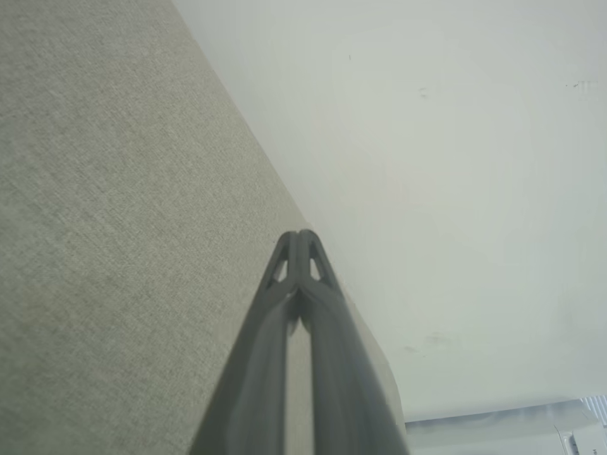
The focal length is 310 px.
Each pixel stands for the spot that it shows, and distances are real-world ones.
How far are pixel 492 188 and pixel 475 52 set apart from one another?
0.907 ft

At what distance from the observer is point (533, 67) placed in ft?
1.637

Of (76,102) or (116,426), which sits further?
(76,102)

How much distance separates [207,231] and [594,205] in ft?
2.637

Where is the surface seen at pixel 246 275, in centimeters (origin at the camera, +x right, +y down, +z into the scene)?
(-4.8, 4.1, 26.7)

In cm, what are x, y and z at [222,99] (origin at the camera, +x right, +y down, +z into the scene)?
(-8.7, -13.9, 33.3)

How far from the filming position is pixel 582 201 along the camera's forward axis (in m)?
0.625

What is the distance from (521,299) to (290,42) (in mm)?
842

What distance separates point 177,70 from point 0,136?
0.170 meters

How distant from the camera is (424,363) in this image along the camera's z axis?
1011 mm

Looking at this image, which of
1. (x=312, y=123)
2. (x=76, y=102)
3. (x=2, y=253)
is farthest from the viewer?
(x=312, y=123)

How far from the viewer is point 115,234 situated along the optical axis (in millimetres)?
176

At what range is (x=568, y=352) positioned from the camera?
887mm

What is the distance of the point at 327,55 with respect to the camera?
53.2 centimetres

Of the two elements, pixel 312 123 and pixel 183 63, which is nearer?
pixel 183 63

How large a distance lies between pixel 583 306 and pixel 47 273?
1103 mm

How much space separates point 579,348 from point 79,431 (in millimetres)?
1207

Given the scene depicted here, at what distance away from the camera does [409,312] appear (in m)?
0.879

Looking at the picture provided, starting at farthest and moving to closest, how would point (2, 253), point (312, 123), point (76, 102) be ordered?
point (312, 123) → point (76, 102) → point (2, 253)

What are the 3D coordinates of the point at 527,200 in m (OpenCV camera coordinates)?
(0.483, -0.058, 0.640)

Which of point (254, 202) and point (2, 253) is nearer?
point (2, 253)

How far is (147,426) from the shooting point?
164 millimetres

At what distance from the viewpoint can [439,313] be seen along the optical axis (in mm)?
867
